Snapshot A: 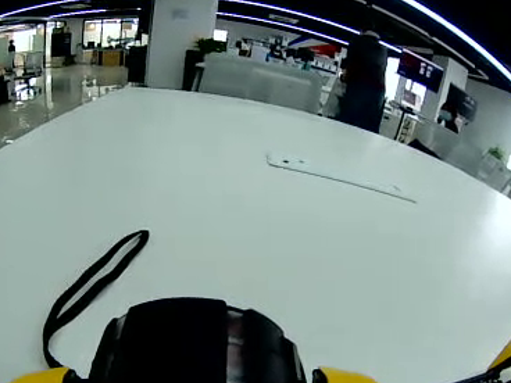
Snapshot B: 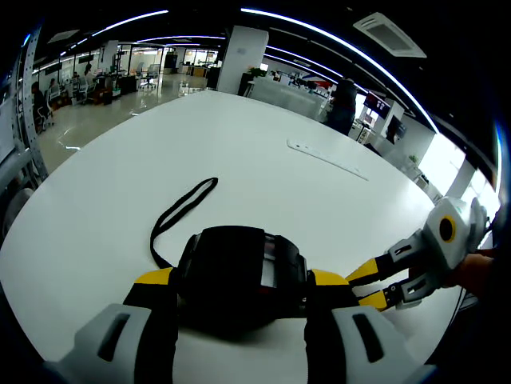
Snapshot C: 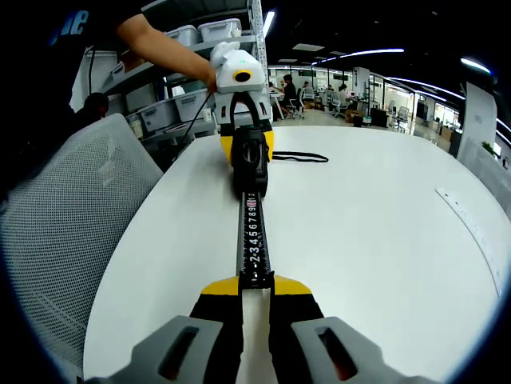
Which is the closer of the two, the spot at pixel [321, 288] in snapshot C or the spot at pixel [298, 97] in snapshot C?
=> The spot at pixel [321, 288] in snapshot C
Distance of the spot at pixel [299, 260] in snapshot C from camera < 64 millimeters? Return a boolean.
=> False
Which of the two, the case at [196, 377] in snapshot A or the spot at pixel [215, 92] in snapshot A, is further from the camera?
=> The spot at pixel [215, 92] in snapshot A
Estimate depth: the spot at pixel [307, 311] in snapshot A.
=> About 205 millimeters
